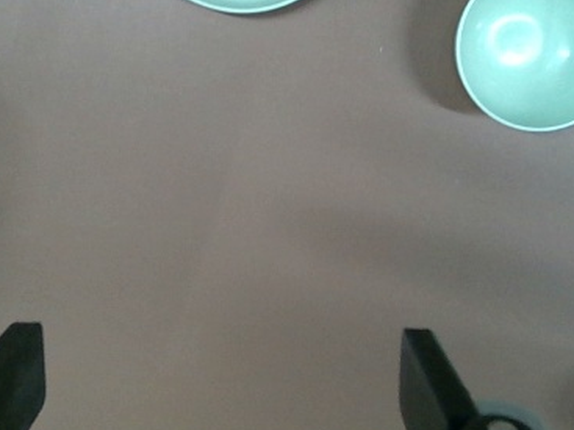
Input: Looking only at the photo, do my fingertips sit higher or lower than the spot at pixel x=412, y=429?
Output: higher
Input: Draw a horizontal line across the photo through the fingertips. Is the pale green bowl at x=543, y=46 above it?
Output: yes
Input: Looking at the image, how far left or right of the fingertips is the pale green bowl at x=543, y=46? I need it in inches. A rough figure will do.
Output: right 10
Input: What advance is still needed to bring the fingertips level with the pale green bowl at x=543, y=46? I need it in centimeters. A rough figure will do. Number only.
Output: 35
